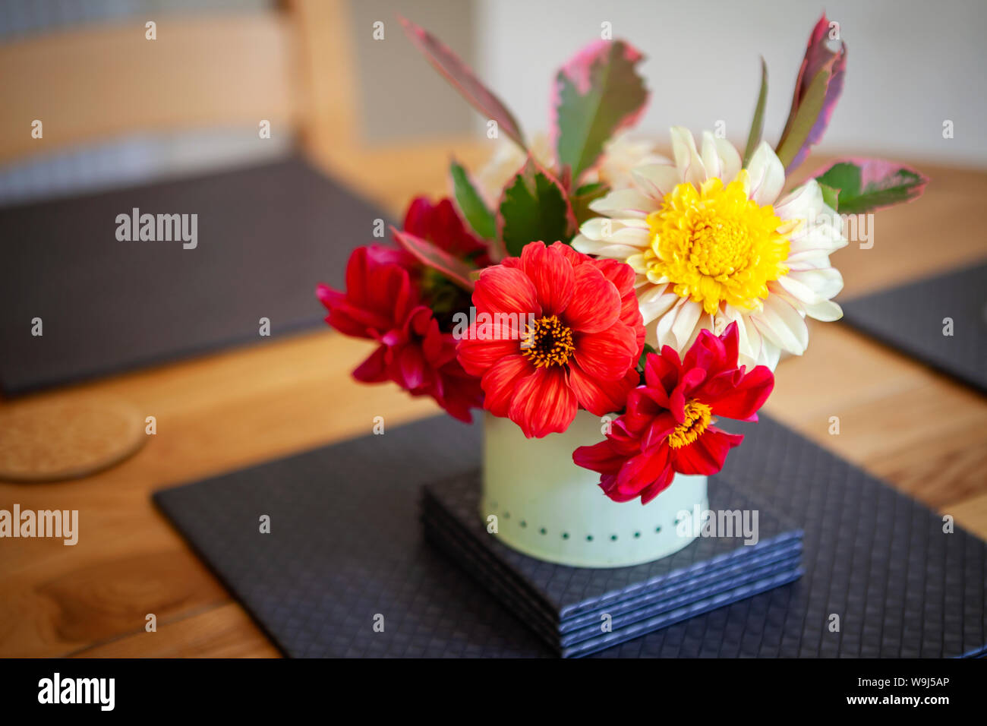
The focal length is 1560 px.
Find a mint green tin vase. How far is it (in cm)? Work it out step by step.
Pixel: (575, 502)
Opposite edges: (484, 468), (691, 539)
Size in pixels = √((691 − 484)² + (539 − 468)²) = 219 px
True size ≈ 9.5 cm
Depth = focal length × true size ÷ size in pixels = 1560 × 9.5 ÷ 219 = 67.7 cm
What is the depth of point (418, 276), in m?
0.69
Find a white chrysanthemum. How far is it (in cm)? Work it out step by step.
Pixel: (723, 248)
Opposite edges: (604, 197), (841, 311)
Size in pixels = √((841 − 604)² + (311 − 197)²) = 263 px
True size ≈ 10.4 cm
Depth = focal length × true size ÷ size in pixels = 1560 × 10.4 ÷ 263 = 61.7 cm
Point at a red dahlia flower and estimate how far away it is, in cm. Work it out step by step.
Pixel: (677, 418)
Opposite edges: (602, 487), (766, 367)
Size in pixels = √((766 − 602)² + (487 − 367)²) = 203 px
True size ≈ 7.9 cm
Depth = focal length × true size ÷ size in pixels = 1560 × 7.9 ÷ 203 = 60.7 cm
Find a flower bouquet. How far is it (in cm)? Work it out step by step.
Pixel: (609, 296)
Opposite edges: (466, 420), (846, 55)
Size in pixels = √((846 − 466)² + (420 − 55)²) = 527 px
True size ≈ 21.0 cm
Depth = focal length × true size ÷ size in pixels = 1560 × 21.0 ÷ 527 = 62.2 cm
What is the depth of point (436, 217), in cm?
71.7
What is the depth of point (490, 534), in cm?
70.4
